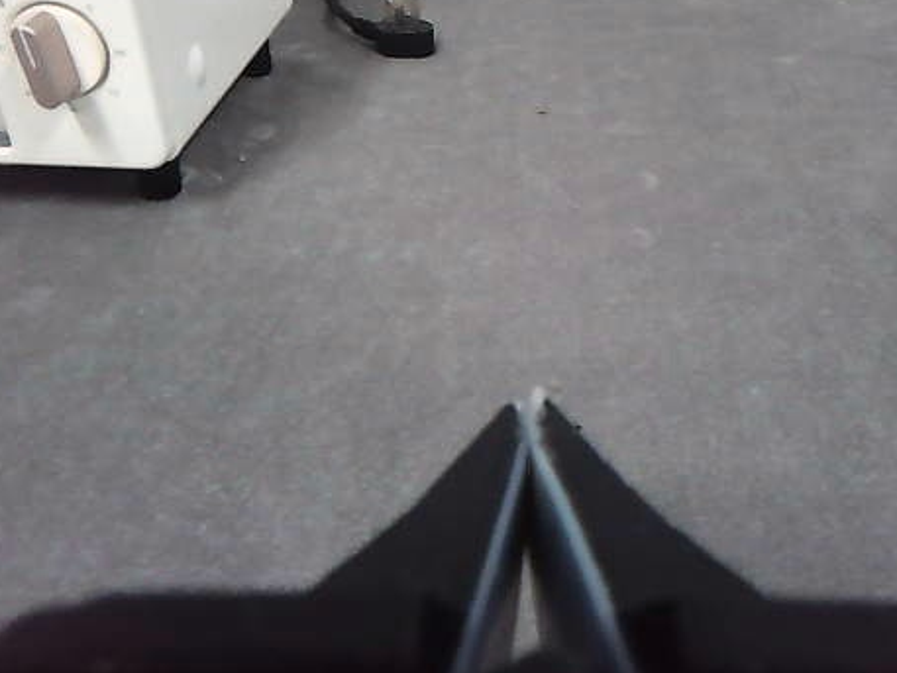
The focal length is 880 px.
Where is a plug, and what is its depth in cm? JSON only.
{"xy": [405, 38], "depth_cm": 54.9}
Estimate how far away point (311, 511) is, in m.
0.260
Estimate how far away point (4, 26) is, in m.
0.329
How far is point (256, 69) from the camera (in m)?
0.514
